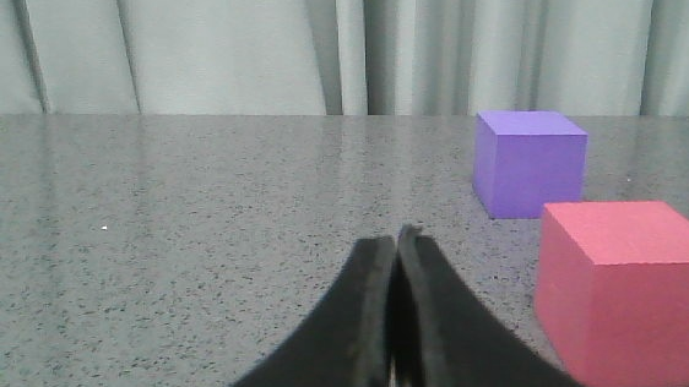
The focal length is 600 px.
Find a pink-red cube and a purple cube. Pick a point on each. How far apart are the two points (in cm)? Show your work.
Pink-red cube: pixel (638, 292), depth ≈ 23.5 cm
Purple cube: pixel (529, 162), depth ≈ 39.7 cm
Gap in the image plane ≈ 4.4 cm
Depth gap = 39.7 - 23.5 = 16.2 cm
Total distance = sqrt(gap in the image plane^2 + depth gap^2) = sqrt(4.4^2 + 16.2^2) = 16.8 cm
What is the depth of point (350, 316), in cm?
8.4
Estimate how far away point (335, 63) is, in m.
0.663
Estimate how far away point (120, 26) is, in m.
0.620
